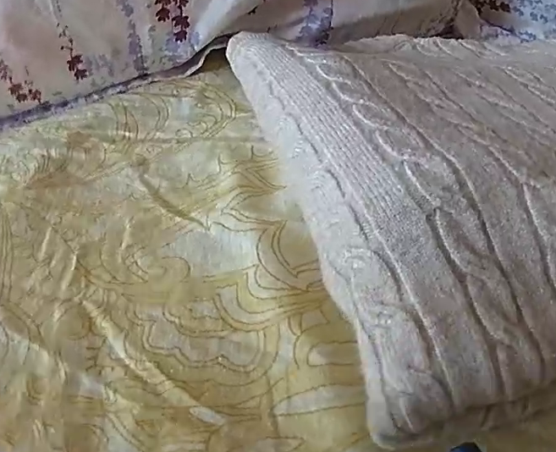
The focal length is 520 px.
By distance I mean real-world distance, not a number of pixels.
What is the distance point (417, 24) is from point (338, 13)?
0.064 metres

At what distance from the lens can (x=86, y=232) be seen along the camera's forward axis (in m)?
0.218

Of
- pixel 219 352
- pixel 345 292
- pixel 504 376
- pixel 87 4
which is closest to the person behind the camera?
pixel 504 376

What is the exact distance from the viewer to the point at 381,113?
172mm

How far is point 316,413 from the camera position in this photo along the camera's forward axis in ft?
0.478

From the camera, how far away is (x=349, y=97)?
0.589 feet

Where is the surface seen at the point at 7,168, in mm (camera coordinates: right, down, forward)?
(-148, -36, 260)

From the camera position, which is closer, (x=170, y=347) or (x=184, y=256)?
(x=170, y=347)

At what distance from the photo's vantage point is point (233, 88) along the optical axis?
1.042 ft

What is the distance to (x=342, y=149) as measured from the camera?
16.3 centimetres

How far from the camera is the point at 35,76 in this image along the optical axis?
27.8 cm

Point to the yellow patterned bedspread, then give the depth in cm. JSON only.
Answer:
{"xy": [103, 348], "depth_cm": 16.8}

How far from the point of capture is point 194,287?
0.189 meters

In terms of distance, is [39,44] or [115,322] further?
[39,44]

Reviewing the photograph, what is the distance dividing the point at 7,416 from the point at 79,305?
52mm

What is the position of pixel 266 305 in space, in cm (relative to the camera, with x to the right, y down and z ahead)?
(-0.4, 2.8, 17.8)

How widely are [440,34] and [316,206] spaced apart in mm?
275

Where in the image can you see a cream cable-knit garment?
(534, 228)

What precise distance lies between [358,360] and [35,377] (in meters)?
0.110
